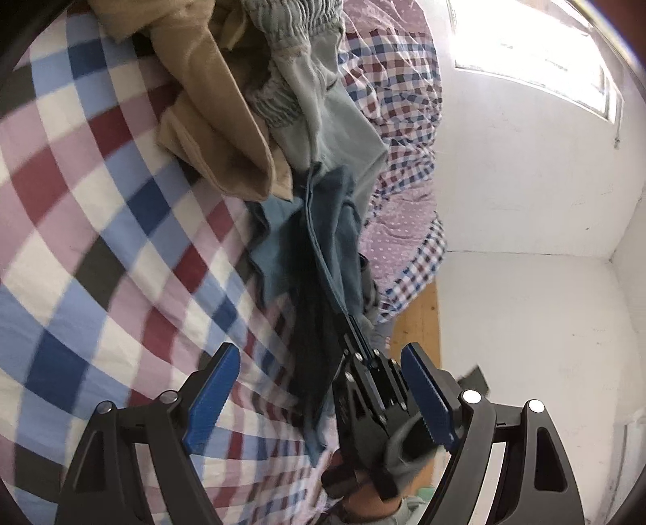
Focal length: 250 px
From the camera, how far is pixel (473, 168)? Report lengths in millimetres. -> 1012 millimetres.
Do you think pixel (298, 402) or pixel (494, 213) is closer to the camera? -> Pixel (298, 402).
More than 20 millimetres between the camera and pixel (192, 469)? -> Yes.
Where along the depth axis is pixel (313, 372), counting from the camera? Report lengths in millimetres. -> 316 millimetres.
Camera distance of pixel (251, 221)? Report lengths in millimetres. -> 207 millimetres.
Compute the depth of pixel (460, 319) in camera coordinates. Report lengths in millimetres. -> 1185 millimetres.
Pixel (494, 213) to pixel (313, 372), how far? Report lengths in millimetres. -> 1467 millimetres.
